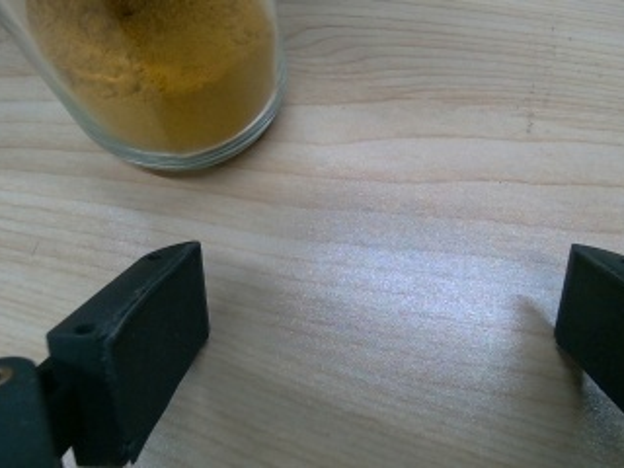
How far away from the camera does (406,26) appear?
20.7cm

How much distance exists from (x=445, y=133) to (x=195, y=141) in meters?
0.101

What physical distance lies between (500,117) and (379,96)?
0.054 m

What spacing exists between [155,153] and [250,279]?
58 mm

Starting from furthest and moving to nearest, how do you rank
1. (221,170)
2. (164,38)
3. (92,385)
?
1. (221,170)
2. (164,38)
3. (92,385)

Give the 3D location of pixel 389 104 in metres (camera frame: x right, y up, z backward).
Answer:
(0.035, 0.058, -0.186)

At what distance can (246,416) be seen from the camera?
13.4 centimetres

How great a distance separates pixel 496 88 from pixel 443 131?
36mm

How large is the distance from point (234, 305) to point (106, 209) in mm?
67

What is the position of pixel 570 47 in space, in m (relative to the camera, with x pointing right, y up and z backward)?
(0.124, 0.090, -0.194)

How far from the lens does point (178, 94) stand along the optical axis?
134mm

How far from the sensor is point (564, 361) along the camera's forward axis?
0.134m

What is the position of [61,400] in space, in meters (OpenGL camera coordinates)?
(-0.036, -0.024, -0.064)

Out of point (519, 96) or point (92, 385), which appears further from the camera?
point (519, 96)

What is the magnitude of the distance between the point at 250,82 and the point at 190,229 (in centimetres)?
5.9

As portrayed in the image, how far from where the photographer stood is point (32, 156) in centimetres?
18.5

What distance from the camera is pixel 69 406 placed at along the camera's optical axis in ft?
0.214

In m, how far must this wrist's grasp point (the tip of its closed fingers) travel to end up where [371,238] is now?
0.047

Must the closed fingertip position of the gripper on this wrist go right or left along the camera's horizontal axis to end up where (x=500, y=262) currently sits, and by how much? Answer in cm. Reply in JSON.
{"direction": "right", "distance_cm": 5.2}

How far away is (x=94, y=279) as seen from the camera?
15.7 cm

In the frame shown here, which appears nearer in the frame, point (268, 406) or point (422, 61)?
point (268, 406)

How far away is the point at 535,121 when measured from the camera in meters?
0.176

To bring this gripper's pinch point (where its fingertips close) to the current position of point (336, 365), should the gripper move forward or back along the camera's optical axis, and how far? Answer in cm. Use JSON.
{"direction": "forward", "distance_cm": 2.7}

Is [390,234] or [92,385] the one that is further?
[390,234]

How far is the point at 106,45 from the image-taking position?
0.381ft

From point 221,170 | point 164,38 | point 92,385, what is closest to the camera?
point 92,385

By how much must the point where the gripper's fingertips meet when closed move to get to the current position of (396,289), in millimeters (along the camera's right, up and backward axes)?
(13, -11, -37)
